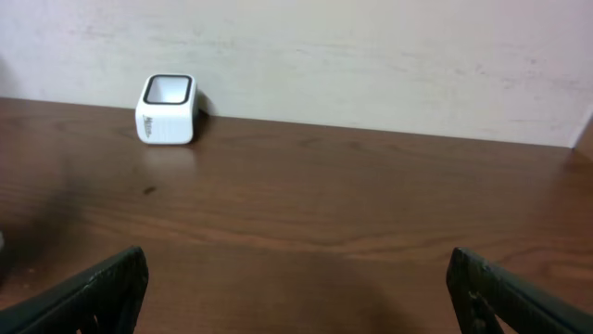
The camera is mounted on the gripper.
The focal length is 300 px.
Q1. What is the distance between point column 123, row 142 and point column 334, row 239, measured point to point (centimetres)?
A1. They're about 38.6 centimetres apart.

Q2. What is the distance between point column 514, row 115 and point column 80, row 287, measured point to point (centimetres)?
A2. They're about 70.7 centimetres apart.

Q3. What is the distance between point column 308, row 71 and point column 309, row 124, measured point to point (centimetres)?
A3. They're about 10.5 centimetres apart.

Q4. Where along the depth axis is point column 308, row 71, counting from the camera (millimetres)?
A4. Estimated at 563 millimetres.

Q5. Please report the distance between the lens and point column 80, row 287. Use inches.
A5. About 2.9 inches.

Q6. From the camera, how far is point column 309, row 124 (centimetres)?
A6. 61.3 centimetres or so.

